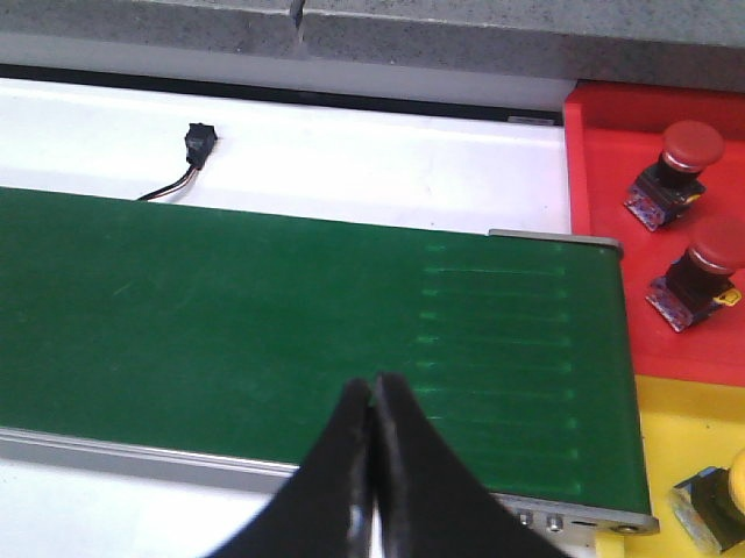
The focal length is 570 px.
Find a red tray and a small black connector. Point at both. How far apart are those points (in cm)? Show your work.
Red tray: pixel (614, 122), depth ≈ 46.9 cm
Small black connector: pixel (200, 138), depth ≈ 47.1 cm
Gap in the image plane ≈ 33.7 cm
Depth gap = 47.1 - 46.9 = 0.2 cm
Total distance = sqrt(gap in the image plane^2 + depth gap^2) = sqrt(33.7^2 + 0.2^2) = 33.7 cm
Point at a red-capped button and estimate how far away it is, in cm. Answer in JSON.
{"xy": [694, 144], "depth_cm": 36.5}
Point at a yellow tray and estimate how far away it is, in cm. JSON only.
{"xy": [692, 421], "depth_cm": 34.5}
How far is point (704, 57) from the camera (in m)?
0.402
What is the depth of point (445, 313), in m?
0.315
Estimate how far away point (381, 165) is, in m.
0.468
